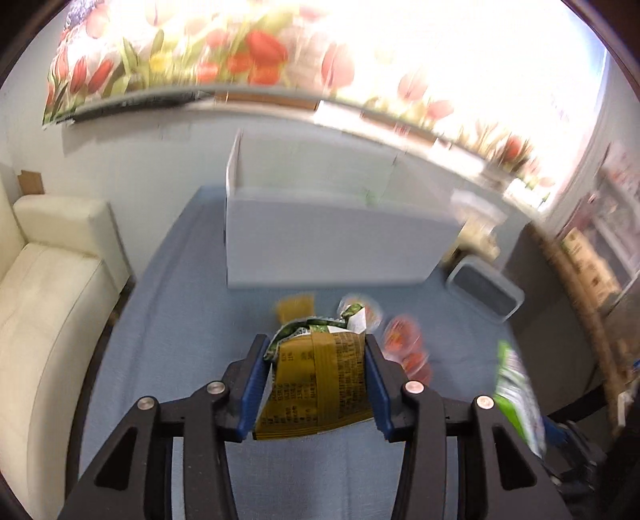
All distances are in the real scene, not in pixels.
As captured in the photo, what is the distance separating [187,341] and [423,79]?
21.87 inches

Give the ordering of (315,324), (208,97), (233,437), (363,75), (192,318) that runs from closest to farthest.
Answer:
(233,437), (315,324), (192,318), (363,75), (208,97)

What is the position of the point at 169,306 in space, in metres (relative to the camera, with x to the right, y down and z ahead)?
(-0.159, 0.033, 0.233)

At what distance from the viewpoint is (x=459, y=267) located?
0.334 meters

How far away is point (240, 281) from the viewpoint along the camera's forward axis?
0.272 metres

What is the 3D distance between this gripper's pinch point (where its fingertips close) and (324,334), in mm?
22

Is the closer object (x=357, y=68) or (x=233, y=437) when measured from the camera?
(x=233, y=437)

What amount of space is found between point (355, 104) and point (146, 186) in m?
0.524

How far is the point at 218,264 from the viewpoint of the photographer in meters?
0.289

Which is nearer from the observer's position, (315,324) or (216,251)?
(315,324)

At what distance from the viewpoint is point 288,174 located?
387 mm

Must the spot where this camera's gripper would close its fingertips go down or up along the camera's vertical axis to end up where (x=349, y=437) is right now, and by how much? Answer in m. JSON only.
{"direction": "down", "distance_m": 0.112}

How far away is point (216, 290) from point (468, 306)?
1.230ft

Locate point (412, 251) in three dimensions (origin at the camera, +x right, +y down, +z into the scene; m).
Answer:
(0.121, -0.031, 0.293)

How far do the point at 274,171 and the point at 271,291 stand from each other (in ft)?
0.701

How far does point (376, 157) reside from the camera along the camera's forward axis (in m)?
0.393

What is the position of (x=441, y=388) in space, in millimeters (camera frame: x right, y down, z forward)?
(148, 132, 241)

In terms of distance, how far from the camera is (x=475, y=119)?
370 mm

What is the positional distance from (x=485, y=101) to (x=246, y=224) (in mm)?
549

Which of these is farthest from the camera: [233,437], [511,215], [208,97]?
[511,215]

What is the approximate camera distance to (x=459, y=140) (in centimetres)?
41.7

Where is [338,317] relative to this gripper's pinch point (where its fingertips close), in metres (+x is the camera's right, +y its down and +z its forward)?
(0.026, 0.011, 0.149)

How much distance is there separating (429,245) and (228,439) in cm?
30.1

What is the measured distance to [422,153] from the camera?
0.447m

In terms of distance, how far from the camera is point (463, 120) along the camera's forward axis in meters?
0.377

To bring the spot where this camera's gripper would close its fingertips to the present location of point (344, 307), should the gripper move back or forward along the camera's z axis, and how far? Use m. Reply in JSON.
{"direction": "forward", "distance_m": 0.123}

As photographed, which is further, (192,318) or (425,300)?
(425,300)
